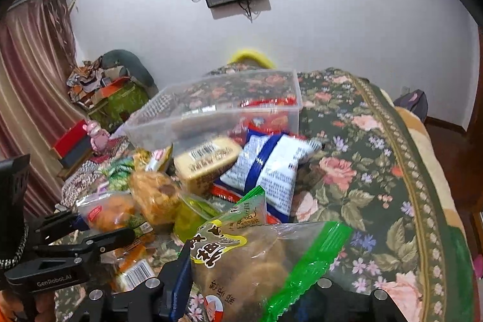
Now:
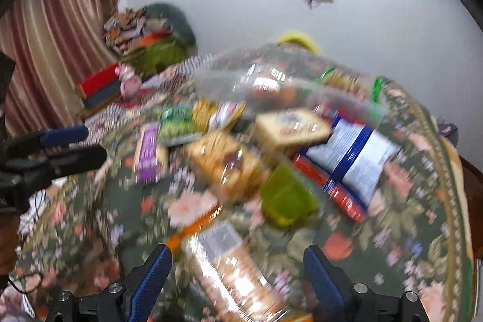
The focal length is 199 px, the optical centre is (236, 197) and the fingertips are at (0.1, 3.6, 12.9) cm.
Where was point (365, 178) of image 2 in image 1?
[275, 188]
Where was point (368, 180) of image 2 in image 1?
[278, 189]
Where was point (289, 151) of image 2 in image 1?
[203, 182]
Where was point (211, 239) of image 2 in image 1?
[132, 275]
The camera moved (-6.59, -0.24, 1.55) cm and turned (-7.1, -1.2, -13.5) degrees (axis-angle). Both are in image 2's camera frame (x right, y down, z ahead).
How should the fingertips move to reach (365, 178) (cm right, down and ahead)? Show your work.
Same point in image 1: (275, 188)
Lens distortion: too large to triangulate
Estimated depth ~ 13.1 cm
Right of the camera ~ 10.1 cm
Down from the camera ~ -1.5 cm
Offset = (right, down, depth) - fingertips = (10.1, -1.5, 13.1) - (0.1, 3.6, 12.9) = (10.0, -5.1, 0.2) cm
If I closed now, would that point be between the fingertips? no
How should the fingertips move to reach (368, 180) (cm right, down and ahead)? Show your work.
Same point in image 1: (278, 189)
Lens distortion: too large to triangulate
Estimated depth ~ 13.1 cm
Right of the camera ~ 10.4 cm
Down from the camera ~ -1.4 cm
Offset = (right, down, depth) - fingertips = (10.4, -1.4, 13.1) - (0.1, 3.6, 12.9) = (10.3, -5.0, 0.2) cm
If I closed now, would that point be between the fingertips? no
